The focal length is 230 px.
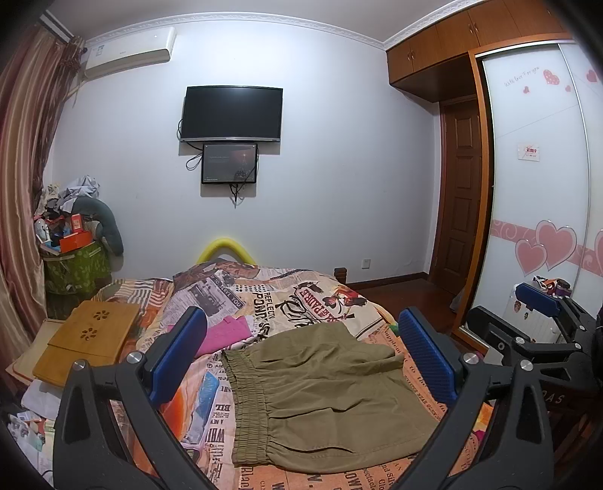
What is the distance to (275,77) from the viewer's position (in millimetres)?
1472

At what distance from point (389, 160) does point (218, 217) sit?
5.167 ft

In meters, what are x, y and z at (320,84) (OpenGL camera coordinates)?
(0.148, 1.301, -1.588)

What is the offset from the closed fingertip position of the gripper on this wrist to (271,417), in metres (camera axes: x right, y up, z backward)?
(-0.051, -0.252, -0.167)

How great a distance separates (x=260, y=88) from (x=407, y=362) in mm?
1801

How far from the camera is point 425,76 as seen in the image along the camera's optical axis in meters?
1.402

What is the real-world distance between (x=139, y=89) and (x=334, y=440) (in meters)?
2.179

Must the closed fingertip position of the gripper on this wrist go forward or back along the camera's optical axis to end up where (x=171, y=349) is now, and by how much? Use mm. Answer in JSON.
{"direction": "back", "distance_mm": 53}

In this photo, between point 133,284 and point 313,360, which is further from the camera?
point 133,284

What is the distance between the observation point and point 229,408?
12.70 inches

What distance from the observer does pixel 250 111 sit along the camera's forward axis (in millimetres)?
1434

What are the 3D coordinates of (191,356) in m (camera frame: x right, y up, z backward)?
(-0.053, -0.054, -0.091)

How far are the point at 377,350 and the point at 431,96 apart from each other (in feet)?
8.168

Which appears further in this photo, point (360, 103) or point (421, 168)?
point (421, 168)

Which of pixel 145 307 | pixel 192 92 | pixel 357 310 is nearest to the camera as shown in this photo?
pixel 357 310

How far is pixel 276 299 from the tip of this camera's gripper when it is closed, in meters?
0.741

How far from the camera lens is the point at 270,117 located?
1.491 m

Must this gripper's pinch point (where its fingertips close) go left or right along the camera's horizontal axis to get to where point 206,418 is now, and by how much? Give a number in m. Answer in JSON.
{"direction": "left", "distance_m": 0.167}

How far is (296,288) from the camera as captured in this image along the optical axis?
881 mm

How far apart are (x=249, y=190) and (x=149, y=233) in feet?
2.783

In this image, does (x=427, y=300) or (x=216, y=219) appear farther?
(x=427, y=300)

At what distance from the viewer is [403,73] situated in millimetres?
1528

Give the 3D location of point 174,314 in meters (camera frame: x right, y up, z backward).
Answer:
(-0.448, -0.252, -0.695)

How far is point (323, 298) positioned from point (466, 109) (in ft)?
7.494

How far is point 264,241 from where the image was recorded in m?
1.784

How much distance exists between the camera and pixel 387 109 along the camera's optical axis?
1.819 meters

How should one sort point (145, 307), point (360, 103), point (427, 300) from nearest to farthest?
1. point (145, 307)
2. point (360, 103)
3. point (427, 300)
